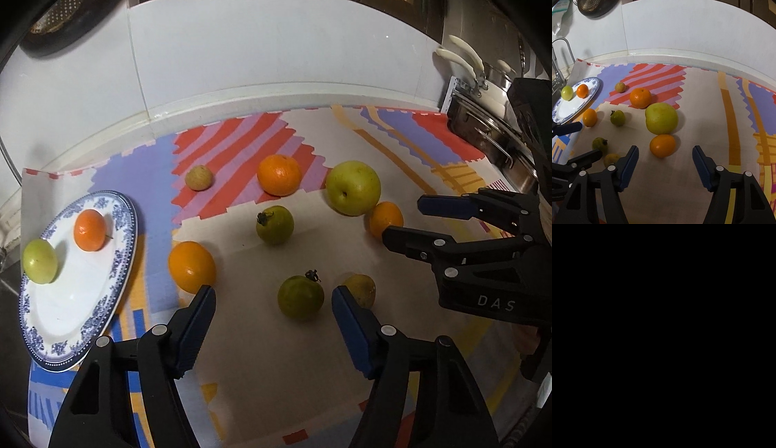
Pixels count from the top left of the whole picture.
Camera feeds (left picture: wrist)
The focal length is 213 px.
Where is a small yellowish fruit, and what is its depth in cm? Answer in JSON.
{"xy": [360, 289], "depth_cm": 12.0}
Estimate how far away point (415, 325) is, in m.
0.123
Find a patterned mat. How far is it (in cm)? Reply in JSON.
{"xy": [396, 137], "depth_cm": 30.5}
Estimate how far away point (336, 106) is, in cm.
33.4
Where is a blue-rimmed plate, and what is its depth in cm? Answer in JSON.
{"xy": [119, 272], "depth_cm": 13.8}
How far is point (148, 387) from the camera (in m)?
0.042
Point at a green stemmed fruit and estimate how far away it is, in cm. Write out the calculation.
Position in the image: (301, 297)
Opposite edges: (290, 319), (309, 279)
Size in the image = sqrt((309 - 290)^2 + (319 - 279)^2) = 44 px
Physical size ≈ 2.7 cm
Depth = focal length * physical size / size in the image = 213 * 2.7 / 44 = 13.1 cm
